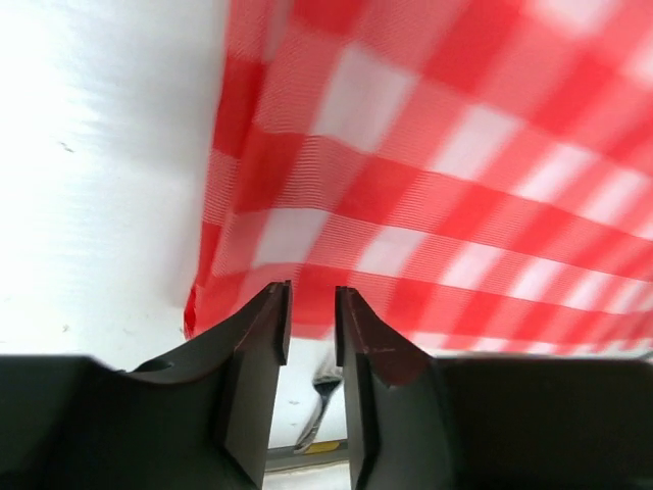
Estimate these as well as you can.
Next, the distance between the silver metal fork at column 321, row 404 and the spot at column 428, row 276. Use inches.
Around 6.2 in.
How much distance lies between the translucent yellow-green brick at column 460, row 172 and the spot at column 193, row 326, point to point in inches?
I'd need a view that shows the translucent yellow-green brick, and this one doesn't.
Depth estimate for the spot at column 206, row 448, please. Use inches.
Around 2.5 in.
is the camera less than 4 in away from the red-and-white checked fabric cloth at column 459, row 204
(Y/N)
N.
